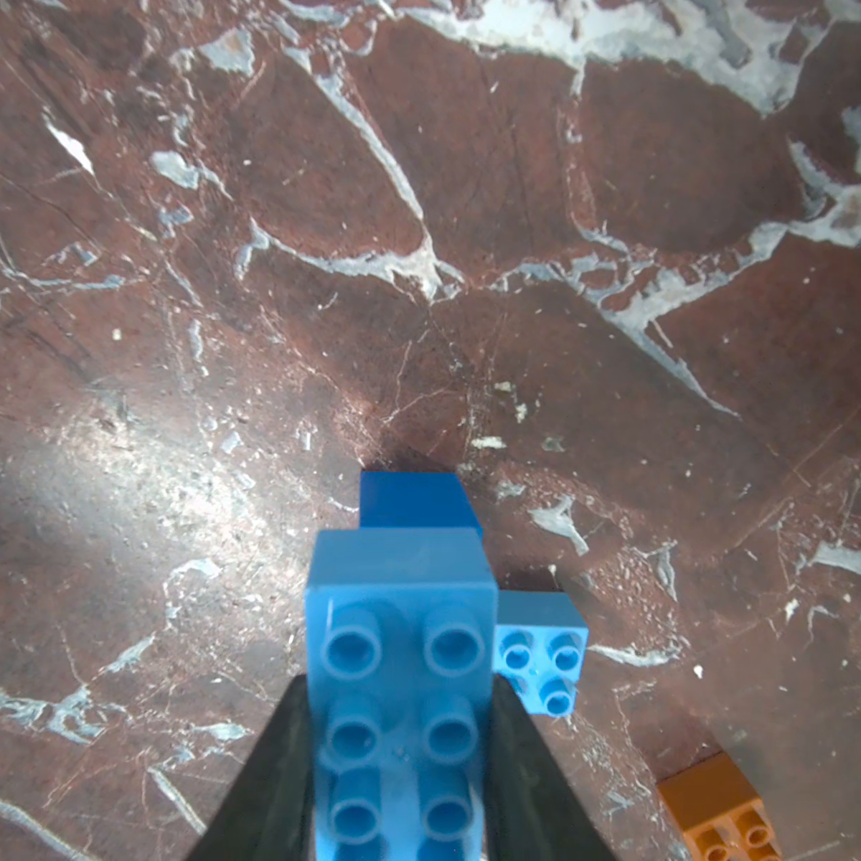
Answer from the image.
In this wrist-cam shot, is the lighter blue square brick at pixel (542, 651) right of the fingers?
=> yep
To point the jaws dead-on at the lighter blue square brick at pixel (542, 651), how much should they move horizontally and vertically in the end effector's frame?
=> To line the gripper up with the lighter blue square brick at pixel (542, 651) in its own frame, it should move 4.7 centimetres right and 4.5 centimetres down.
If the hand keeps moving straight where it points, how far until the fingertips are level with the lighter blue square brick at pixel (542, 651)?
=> The lighter blue square brick at pixel (542, 651): 4.8 centimetres.
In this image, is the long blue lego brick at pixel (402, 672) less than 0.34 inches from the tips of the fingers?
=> nope
